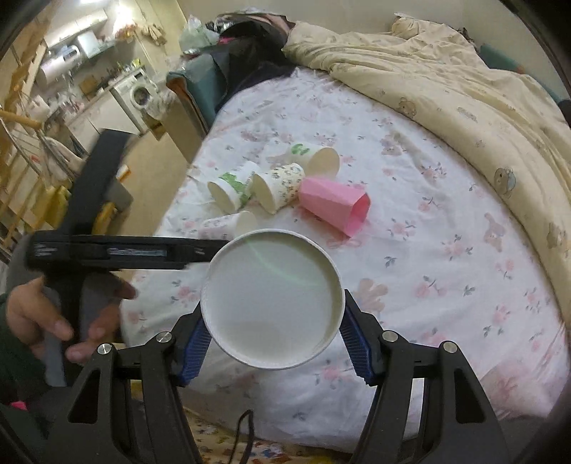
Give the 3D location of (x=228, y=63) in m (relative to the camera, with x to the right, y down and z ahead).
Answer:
(-0.163, -0.598, 0.569)

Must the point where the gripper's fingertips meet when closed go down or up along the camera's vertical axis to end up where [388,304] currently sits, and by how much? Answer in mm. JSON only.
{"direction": "down", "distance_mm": 49}

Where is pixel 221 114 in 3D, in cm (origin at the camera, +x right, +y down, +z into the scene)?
(-17.0, -38.0, 58.6)

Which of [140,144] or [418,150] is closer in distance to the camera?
[418,150]

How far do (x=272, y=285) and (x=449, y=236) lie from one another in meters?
0.316

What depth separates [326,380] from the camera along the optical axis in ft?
0.677

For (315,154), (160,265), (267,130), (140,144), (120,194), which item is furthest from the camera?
(140,144)

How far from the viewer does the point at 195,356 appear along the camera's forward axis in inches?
3.09

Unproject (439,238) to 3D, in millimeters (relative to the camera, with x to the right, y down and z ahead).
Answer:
(246, 1, 265)

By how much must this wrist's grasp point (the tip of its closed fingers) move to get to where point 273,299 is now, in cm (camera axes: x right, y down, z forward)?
(-0.2, -1.2, -4.4)

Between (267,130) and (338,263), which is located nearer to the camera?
(338,263)

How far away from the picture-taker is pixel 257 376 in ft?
0.732

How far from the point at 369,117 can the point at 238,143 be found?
0.335 m

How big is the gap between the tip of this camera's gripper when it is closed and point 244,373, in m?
0.164

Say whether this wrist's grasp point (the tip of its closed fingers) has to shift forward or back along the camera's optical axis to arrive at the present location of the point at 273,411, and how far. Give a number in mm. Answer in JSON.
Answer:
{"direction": "forward", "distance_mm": 72}

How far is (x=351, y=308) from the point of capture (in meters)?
0.090

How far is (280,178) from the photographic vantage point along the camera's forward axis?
32.2 centimetres

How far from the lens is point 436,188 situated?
0.303 metres

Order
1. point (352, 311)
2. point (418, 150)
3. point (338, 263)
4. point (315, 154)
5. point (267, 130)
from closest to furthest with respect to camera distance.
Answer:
point (352, 311)
point (338, 263)
point (315, 154)
point (418, 150)
point (267, 130)

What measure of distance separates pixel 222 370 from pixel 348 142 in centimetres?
47.1

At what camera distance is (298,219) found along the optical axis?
1.143ft

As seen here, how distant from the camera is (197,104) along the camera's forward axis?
532 millimetres

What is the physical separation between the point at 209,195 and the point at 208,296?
1.197 feet

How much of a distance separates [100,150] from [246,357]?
6.20 inches

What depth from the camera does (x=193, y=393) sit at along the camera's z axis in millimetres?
230

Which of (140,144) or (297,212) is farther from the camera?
(140,144)

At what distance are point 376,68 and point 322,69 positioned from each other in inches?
10.90
